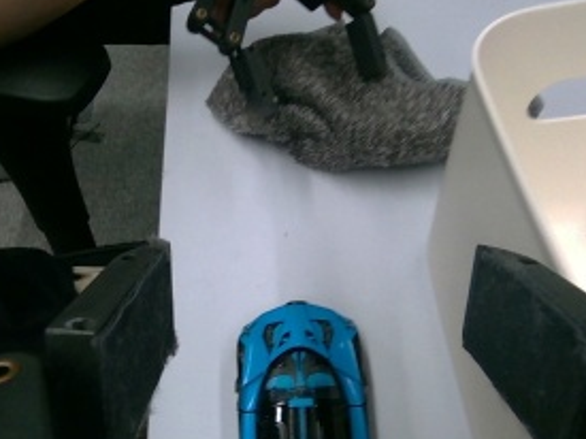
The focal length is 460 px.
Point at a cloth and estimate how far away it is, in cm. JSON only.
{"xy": [335, 101], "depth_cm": 30.6}
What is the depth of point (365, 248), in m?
0.30
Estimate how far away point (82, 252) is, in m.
0.55
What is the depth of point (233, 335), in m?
0.28
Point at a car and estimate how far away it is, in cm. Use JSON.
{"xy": [303, 408], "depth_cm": 22.1}
